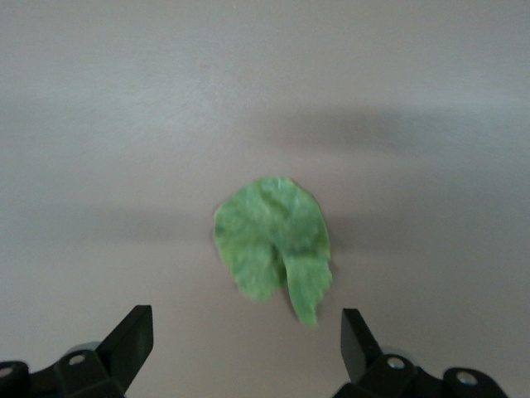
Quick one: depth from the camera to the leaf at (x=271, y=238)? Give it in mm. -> roughly 295 mm
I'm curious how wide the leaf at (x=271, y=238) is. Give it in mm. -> roughly 96 mm
